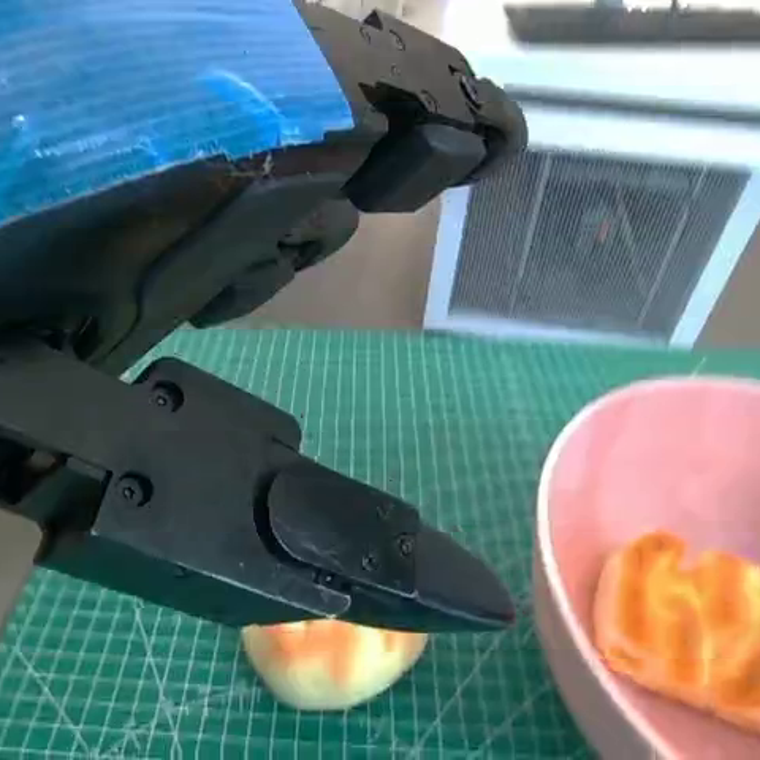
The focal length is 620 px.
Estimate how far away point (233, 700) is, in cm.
25.8
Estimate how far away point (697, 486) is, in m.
0.288
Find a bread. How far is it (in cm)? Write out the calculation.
Location: (729, 637)
Endpoints: (699, 707), (754, 563)
Apparent span = sqrt((754 - 699)^2 + (707 - 563)^2) = 154 px
True span ≈ 6.5 cm
Depth = focal length * true span / apparent span = 620 * 6.5 / 154 = 26.2 cm
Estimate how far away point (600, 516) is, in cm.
27.7
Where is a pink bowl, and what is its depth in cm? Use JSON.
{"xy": [714, 459], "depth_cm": 28.2}
